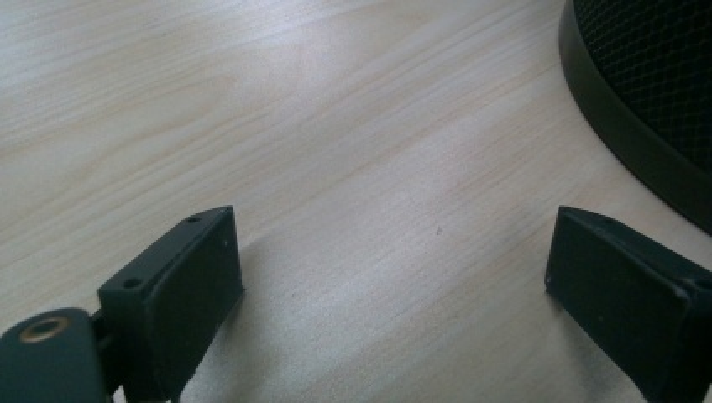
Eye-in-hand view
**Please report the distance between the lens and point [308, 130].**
Point [308, 130] sits about 5.1 in away.

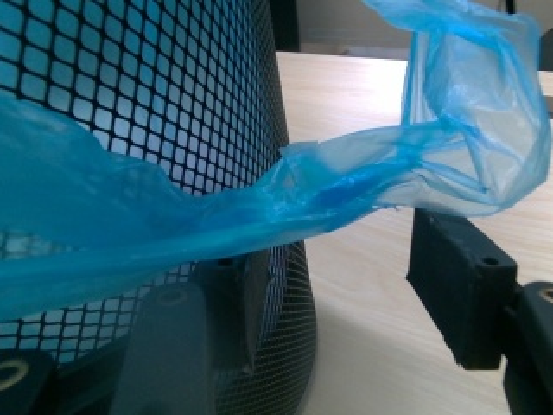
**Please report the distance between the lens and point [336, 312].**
Point [336, 312] sits about 9.5 in away.

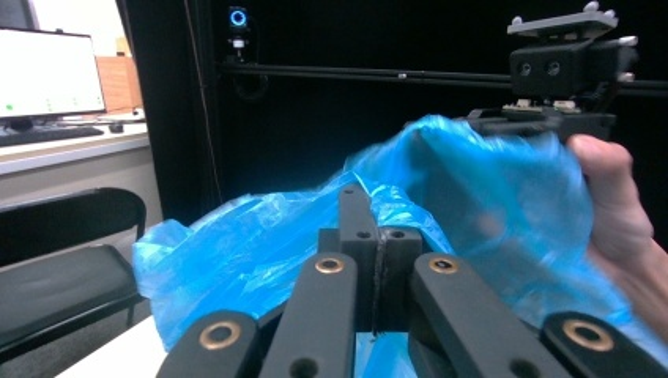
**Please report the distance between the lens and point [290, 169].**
Point [290, 169] sits about 61.8 in away.

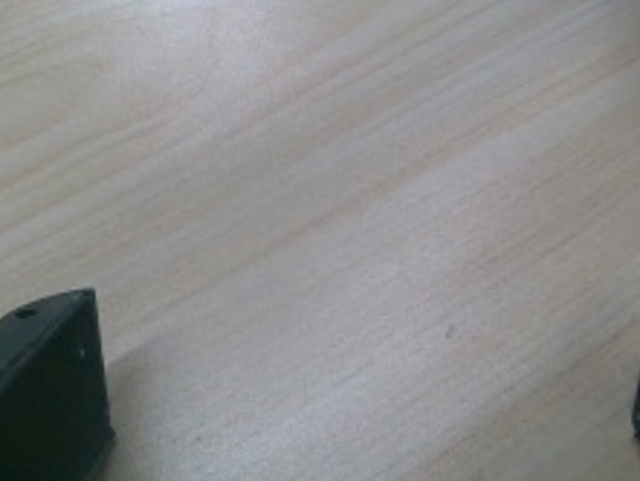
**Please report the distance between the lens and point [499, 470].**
Point [499, 470] sits about 4.0 in away.

